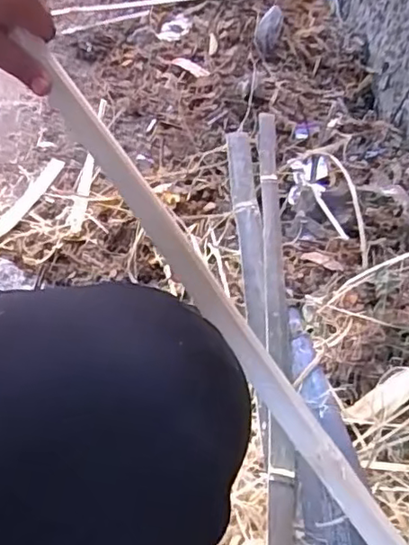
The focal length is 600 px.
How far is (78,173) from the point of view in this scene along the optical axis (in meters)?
1.035

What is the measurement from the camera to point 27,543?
0.924 ft

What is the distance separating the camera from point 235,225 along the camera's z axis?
89.5 cm

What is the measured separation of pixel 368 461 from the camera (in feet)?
1.988

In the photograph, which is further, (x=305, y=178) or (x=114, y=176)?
(x=305, y=178)

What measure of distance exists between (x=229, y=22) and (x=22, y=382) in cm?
110.3

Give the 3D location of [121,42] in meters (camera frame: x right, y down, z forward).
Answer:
(-0.175, -0.485, 1.259)

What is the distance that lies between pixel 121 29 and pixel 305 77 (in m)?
0.427

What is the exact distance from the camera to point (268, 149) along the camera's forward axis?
982 millimetres

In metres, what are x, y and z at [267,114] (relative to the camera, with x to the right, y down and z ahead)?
(0.111, -0.279, 1.063)

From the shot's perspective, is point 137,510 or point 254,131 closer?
point 137,510

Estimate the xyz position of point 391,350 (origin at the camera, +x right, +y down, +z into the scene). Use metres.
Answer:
(0.202, 0.084, 0.652)

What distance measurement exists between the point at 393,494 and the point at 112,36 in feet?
3.543

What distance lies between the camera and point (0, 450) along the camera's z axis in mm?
290

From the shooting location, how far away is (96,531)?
0.290 m

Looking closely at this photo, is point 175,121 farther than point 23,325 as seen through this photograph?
Yes

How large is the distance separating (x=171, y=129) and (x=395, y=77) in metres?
0.408

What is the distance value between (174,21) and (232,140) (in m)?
0.437

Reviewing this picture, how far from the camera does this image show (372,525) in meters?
0.491

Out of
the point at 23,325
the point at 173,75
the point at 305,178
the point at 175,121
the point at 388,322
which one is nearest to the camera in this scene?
the point at 23,325

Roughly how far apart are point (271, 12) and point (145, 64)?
27.3 centimetres

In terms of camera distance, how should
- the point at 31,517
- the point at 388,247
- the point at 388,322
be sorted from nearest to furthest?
1. the point at 31,517
2. the point at 388,322
3. the point at 388,247

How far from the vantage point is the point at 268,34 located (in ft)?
3.949
